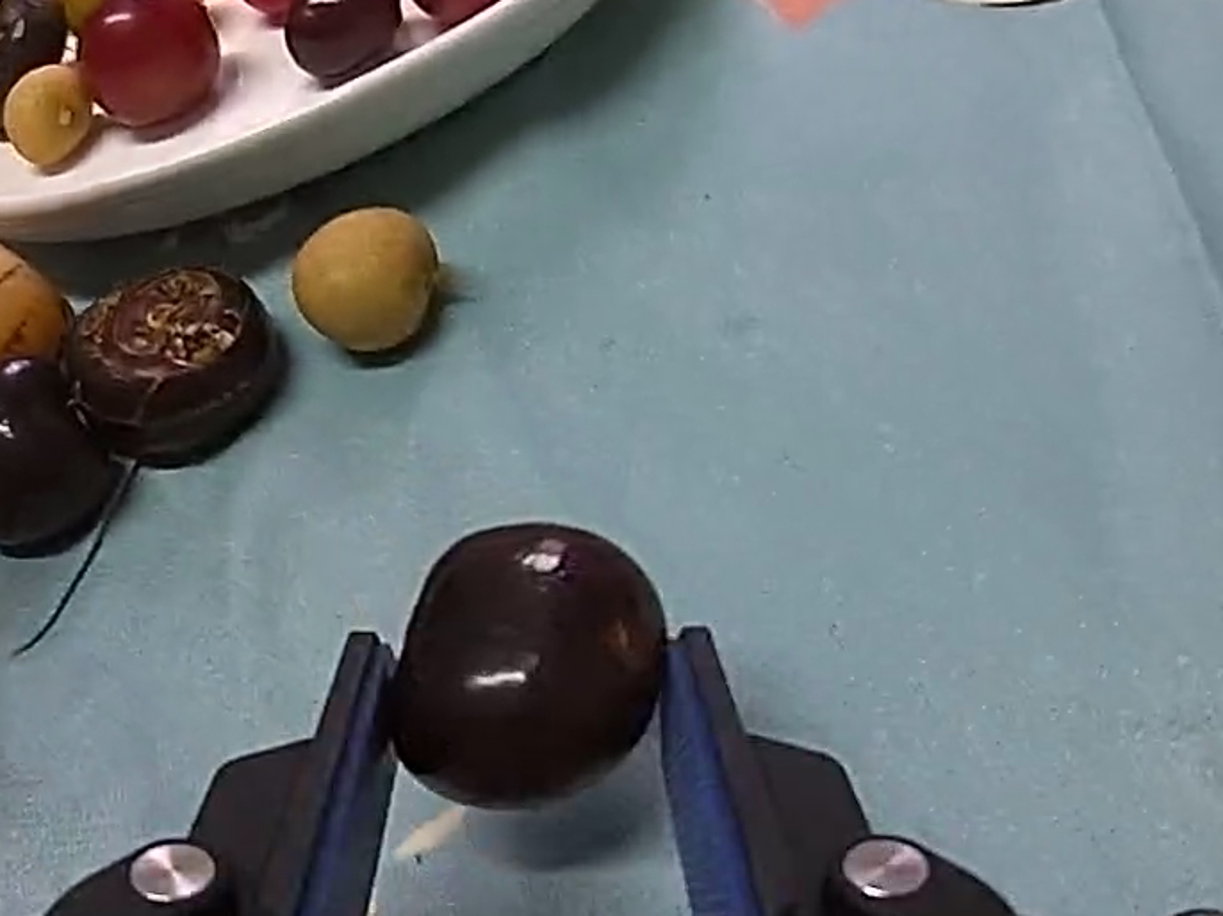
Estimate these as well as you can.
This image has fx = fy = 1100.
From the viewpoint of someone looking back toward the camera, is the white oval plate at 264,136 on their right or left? Right
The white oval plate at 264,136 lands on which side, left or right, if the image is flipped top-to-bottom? Left
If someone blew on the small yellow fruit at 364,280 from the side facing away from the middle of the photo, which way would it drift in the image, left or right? Right
